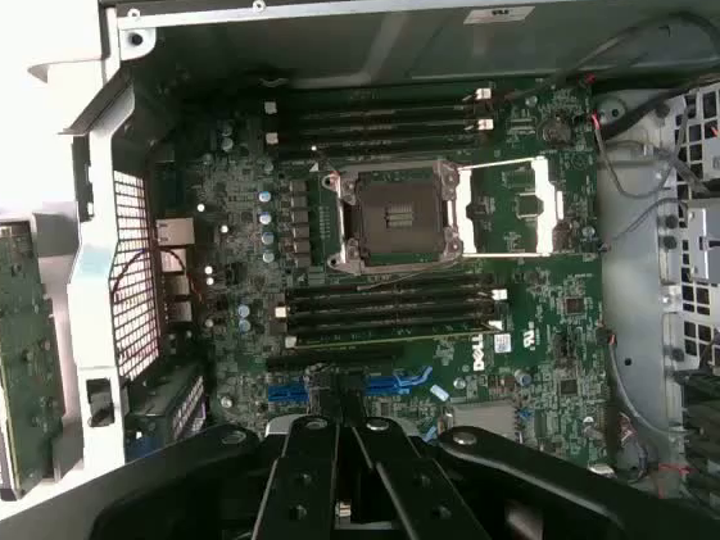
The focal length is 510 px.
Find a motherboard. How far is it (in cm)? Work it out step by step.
Location: (399, 235)
Endpoints: (164, 288), (600, 270)
Size in pixels = sqrt((600 - 164)^2 + (288 - 270)^2) = 436 px
True size ≈ 30.5 cm
Distance from the camera = focal length * true size / size in pixels = 510 * 30.5 / 436 = 35.7 cm
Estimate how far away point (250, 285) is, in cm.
35.2
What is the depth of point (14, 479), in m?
0.29
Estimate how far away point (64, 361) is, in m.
0.37
